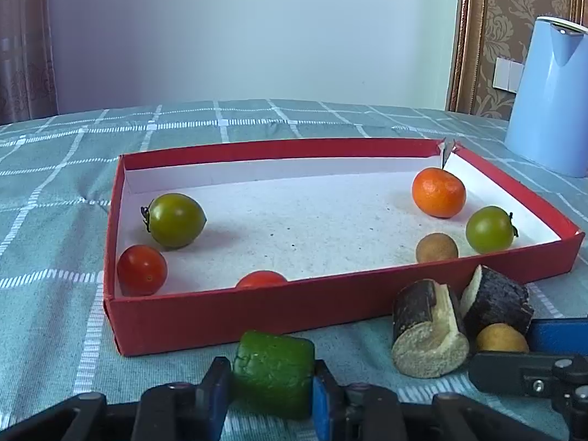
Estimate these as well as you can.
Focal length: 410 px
Question: If I flick the blue kettle sideways toward whichever left-or-right border of the image is closest, does it go left or right?
Answer: right

Question: To help someone find the green tomato at <174, 218>, should I tell them to look left of the blue kettle in the image?
Answer: yes

Question: Putting the green tomato at <174, 218> and the brown fruit at <436, 247> in a lunchbox without changing their sideways order in the image, on which side does the brown fruit at <436, 247> end up: right or left?
Answer: right

Question: If both were identical tools, which would look larger to this wrist camera, the blue kettle or the green tomato at <174, 218>?
Answer: the green tomato

Question: Suppose the brown fruit at <436, 247> and the blue kettle were aligned directly in front of the lens, one behind the other. Which would hide the other, the brown fruit at <436, 247> or the blue kettle?
Answer: the brown fruit

